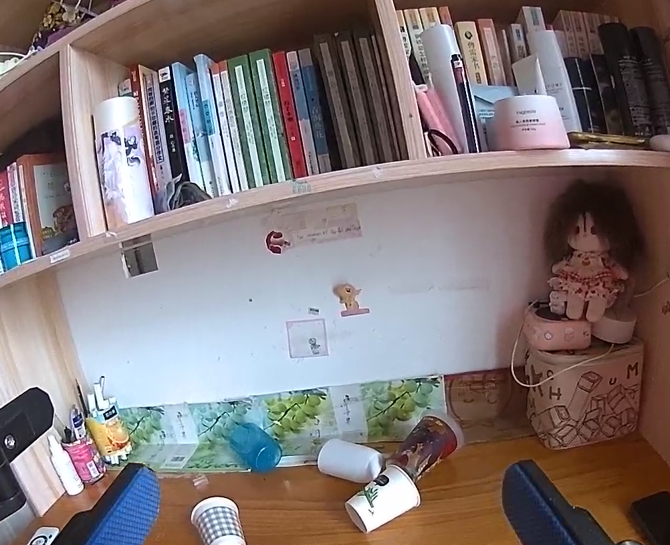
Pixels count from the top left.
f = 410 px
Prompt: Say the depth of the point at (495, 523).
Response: Maybe 17 inches.

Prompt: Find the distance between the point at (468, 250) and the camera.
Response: Approximately 27 inches.

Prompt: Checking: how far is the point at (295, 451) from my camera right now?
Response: It's 28 inches away.

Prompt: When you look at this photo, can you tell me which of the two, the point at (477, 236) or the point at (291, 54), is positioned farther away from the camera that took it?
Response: The point at (477, 236) is more distant.

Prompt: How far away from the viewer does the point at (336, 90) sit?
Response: It's roughly 20 inches from the lens.

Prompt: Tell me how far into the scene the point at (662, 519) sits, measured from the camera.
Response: The camera is 13 inches from the point at (662, 519).

